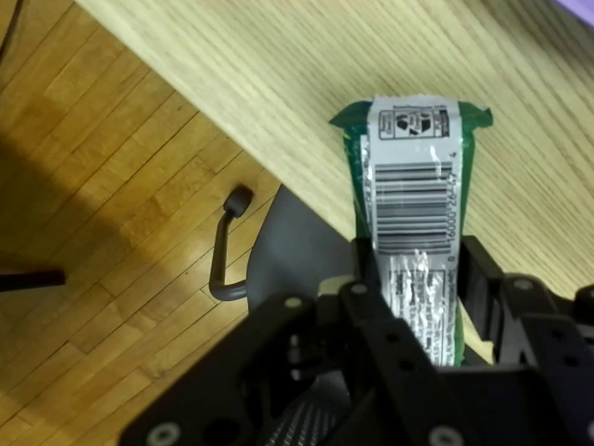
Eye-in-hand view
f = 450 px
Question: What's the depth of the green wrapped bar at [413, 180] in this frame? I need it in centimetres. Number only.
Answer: 14.2

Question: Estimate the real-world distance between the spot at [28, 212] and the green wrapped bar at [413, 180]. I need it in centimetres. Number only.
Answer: 115.3

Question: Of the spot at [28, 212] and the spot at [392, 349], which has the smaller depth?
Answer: spot at [392, 349]

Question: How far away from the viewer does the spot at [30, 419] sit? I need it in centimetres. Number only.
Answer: 140.4

